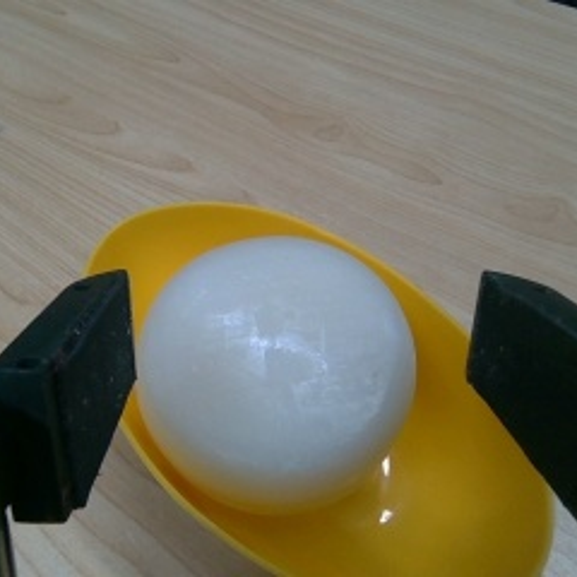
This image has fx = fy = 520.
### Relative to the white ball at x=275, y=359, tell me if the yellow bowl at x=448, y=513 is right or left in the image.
right

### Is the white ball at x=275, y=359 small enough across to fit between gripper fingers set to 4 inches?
yes

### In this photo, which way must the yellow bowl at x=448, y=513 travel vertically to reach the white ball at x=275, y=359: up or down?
up

